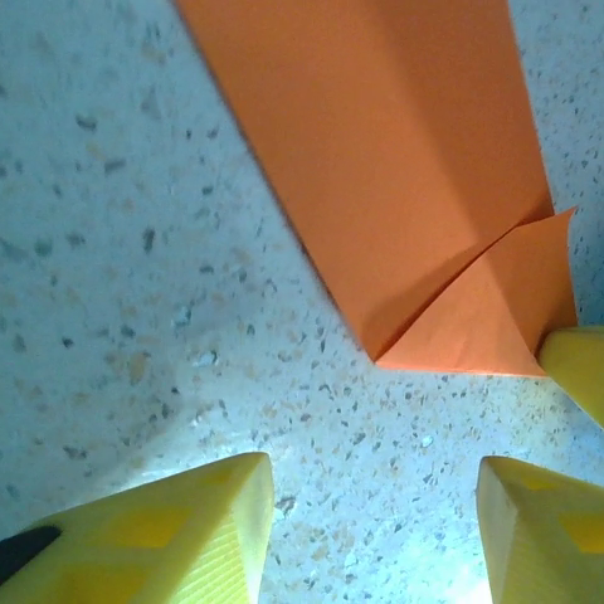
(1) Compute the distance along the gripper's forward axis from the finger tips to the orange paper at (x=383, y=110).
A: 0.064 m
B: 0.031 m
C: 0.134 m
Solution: A
